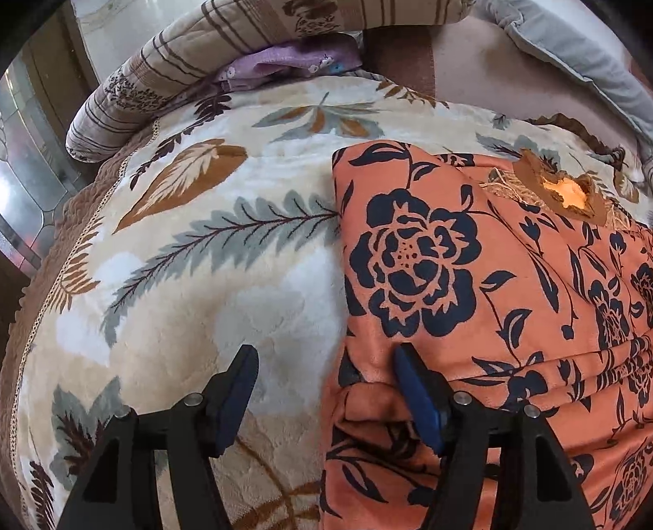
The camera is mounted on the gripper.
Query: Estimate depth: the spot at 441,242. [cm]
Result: ~11.8 centimeters
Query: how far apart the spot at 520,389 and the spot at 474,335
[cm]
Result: ~3.9 centimeters
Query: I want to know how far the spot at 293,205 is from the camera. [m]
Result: ~0.190 meters
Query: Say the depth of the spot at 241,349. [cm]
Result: ~10.4 centimeters
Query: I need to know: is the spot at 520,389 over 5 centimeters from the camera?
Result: Yes
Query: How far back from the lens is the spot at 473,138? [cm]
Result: ~24.9 centimeters
